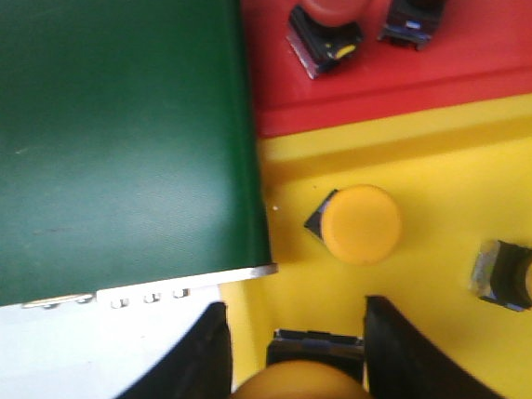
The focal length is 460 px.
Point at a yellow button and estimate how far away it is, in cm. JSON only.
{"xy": [362, 220], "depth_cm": 20.7}
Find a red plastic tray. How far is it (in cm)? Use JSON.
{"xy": [502, 46], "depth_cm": 29.5}
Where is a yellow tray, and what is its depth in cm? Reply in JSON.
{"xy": [502, 167], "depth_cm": 29.2}
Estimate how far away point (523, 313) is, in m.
0.29
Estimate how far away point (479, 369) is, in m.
0.28
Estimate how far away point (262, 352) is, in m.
0.26
